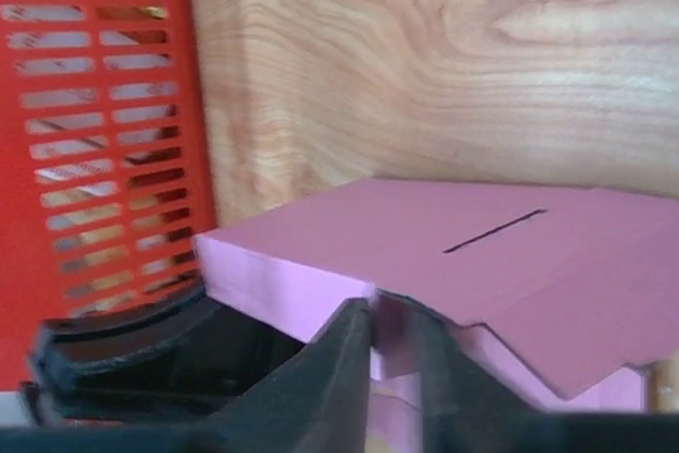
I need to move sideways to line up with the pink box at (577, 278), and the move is 0.05m right.
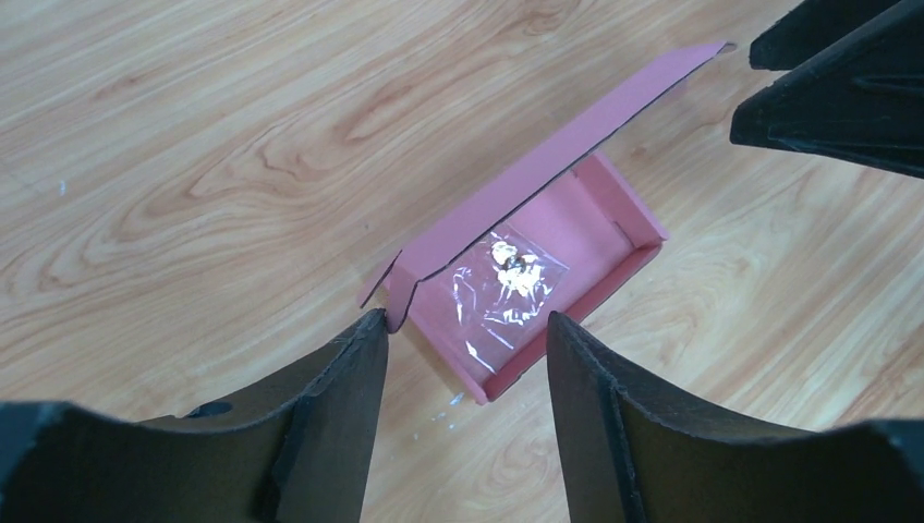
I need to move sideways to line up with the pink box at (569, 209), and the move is 0.06m right.
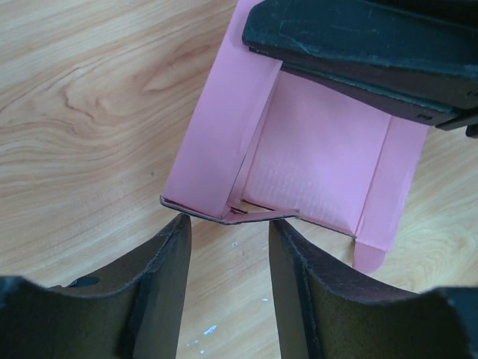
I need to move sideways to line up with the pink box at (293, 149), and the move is 0.04m right.
